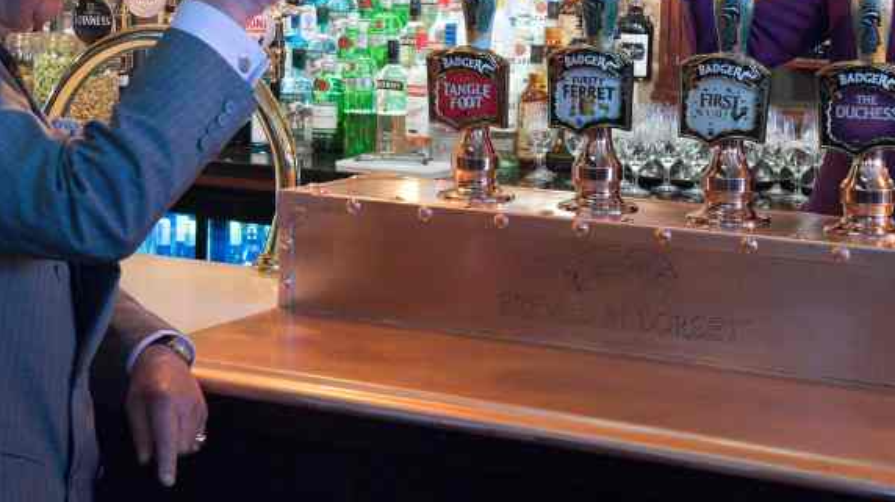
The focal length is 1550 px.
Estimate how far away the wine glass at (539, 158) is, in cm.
386.1
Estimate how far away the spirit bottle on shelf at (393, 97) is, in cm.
398.0
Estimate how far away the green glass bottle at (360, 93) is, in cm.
408.2
